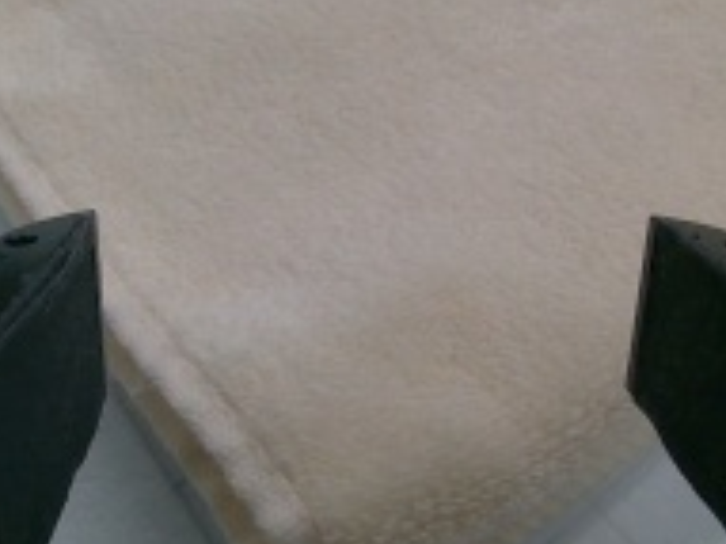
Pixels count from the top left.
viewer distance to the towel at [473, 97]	0.175 m
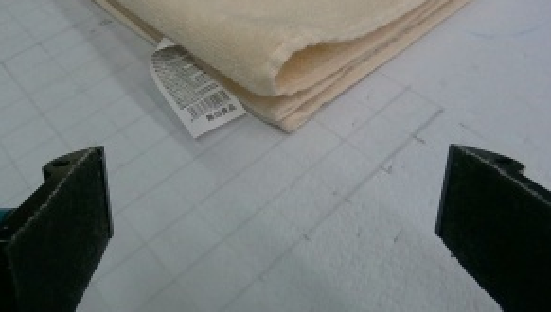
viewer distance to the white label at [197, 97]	0.195 m
